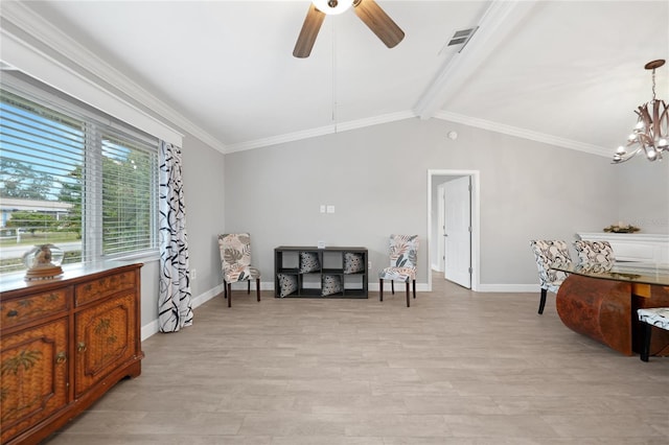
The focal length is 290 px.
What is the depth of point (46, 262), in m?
1.618
